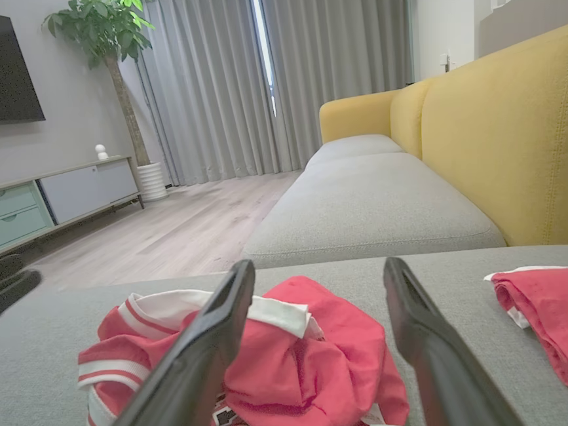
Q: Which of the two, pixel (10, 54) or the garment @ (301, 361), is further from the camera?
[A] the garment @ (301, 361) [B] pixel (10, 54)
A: B
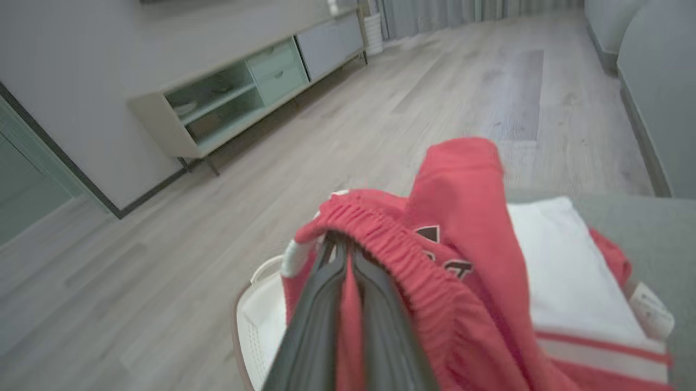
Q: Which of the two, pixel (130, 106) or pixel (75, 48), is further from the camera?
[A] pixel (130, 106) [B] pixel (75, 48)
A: A
